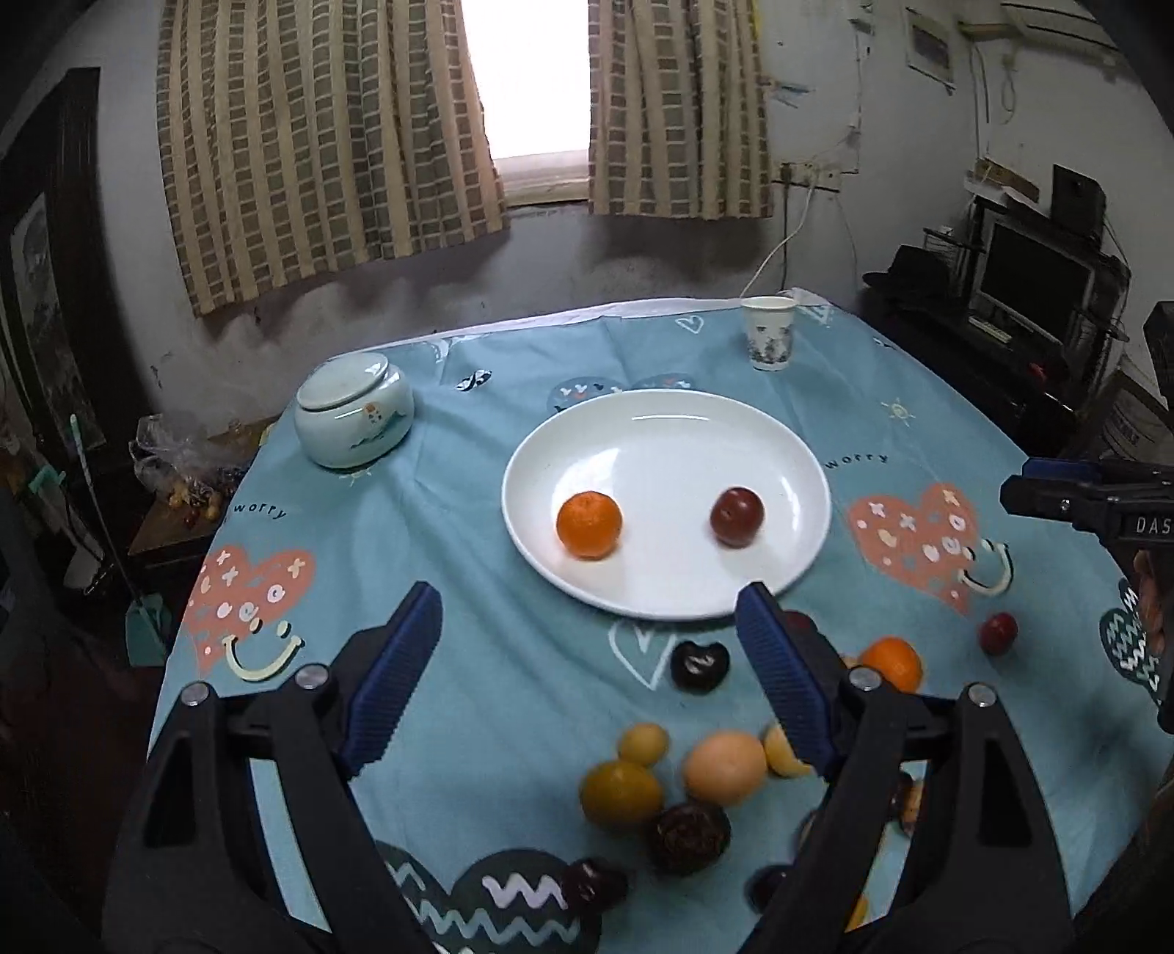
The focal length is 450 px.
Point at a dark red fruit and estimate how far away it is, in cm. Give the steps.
Position in the image: (735, 518)
Edge pixels: (723, 543), (750, 490)
Apparent size = sqrt((750 - 723)^2 + (543 - 490)^2) = 59 px
Real size ≈ 4.1 cm
Distance from the camera = focal length * real size / apparent size = 450 * 4.1 / 59 = 31.3 cm
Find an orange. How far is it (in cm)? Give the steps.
Position in the image: (588, 521)
Edge pixels: (589, 491), (589, 558)
Apparent size = 558 - 491 = 67 px
Real size ≈ 4.7 cm
Distance from the camera = focal length * real size / apparent size = 450 * 4.7 / 67 = 31.6 cm
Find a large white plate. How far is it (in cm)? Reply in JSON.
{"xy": [662, 452], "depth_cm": 40.6}
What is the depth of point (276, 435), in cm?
46.8
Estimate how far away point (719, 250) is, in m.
1.087
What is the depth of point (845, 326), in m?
0.596
